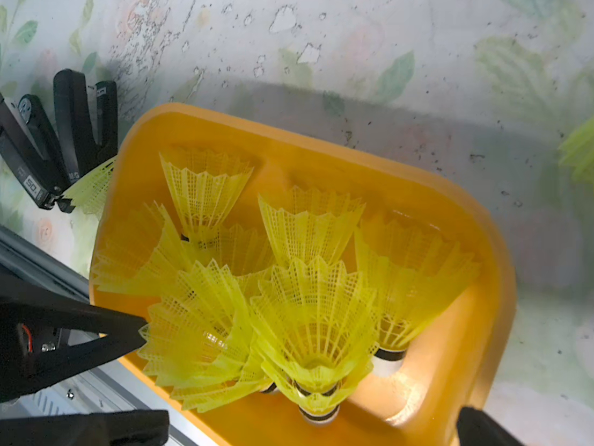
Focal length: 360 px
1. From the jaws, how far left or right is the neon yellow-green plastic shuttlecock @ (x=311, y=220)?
right 2 centimetres
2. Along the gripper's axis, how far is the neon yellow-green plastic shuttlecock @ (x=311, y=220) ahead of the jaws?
11 centimetres
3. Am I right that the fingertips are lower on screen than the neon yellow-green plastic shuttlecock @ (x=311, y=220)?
yes
